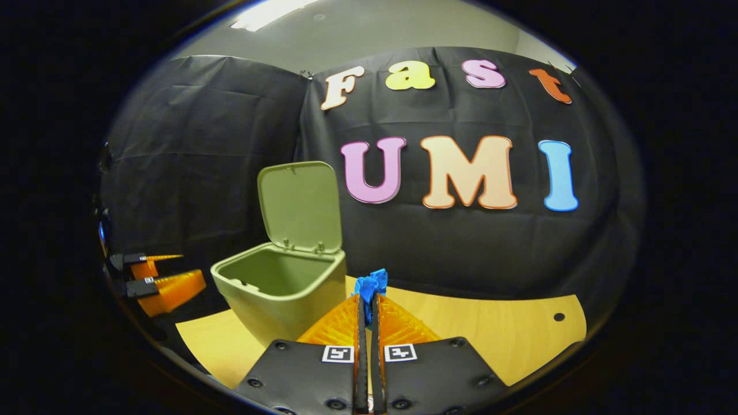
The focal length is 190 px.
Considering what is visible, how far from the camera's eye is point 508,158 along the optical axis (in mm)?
453

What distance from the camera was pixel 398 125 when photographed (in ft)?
2.067

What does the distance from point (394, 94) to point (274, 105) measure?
61.7 centimetres

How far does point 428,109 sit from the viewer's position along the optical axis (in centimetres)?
56.2

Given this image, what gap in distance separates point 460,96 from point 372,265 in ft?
2.797

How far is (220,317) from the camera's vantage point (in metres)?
0.408

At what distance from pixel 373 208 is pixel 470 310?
53.9 cm

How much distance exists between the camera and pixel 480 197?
52.7 centimetres

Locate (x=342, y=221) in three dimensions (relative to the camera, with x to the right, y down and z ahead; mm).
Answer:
(-89, -21, 799)

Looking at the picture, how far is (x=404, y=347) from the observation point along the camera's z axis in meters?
0.065

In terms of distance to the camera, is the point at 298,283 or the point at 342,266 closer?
the point at 342,266

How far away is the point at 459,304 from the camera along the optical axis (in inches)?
19.88

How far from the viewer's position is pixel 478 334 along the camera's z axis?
34.4 centimetres

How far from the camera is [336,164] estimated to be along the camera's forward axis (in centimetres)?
78.2

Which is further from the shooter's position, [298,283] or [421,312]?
[421,312]

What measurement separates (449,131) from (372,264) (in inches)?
25.79

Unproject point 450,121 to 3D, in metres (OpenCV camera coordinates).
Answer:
(0.306, -0.417, 0.528)

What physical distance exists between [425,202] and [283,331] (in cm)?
58.9

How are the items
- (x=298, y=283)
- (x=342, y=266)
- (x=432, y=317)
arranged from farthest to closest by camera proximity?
(x=432, y=317) → (x=298, y=283) → (x=342, y=266)

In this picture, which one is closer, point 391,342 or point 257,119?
point 391,342

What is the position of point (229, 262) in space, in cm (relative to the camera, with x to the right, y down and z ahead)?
(-23.2, 7.2, 26.1)

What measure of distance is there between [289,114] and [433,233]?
40.51 inches

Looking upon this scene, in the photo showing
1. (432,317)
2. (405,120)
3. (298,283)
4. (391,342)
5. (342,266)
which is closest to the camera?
(391,342)
